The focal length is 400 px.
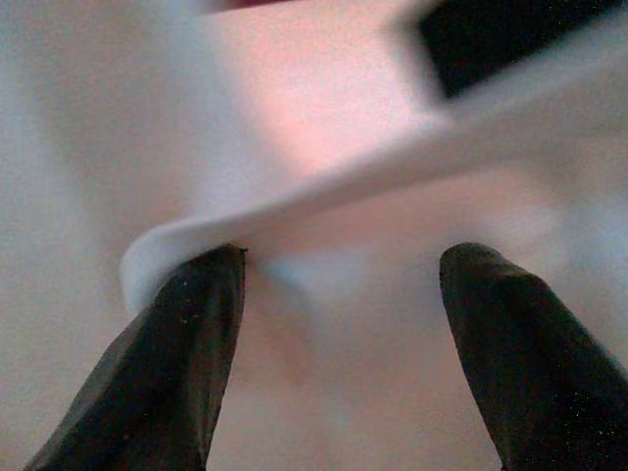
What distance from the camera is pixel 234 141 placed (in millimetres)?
87

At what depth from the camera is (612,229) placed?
4.01 inches

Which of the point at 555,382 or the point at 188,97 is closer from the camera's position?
the point at 555,382

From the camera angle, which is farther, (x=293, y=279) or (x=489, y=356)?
(x=293, y=279)

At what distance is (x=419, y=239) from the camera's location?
0.313 feet

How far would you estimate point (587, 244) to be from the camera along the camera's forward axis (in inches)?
4.01

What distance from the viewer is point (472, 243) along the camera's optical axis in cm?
8.7

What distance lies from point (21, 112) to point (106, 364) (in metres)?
0.05

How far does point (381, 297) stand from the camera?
97 millimetres

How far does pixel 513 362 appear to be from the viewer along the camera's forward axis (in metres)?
0.06

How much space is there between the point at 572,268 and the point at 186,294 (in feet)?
0.31

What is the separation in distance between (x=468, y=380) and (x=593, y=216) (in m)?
0.06

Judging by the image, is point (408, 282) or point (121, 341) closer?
point (121, 341)

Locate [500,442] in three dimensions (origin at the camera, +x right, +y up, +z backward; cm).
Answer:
(3.2, -3.7, -6.8)

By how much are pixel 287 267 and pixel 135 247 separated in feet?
0.11

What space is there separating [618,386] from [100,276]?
0.305ft

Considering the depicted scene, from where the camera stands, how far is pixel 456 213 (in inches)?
3.81

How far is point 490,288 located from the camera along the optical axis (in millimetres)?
72

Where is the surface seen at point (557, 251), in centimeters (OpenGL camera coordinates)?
(6.3, -0.6, -10.1)

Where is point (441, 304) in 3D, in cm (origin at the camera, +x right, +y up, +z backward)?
(3.1, -1.8, -9.7)
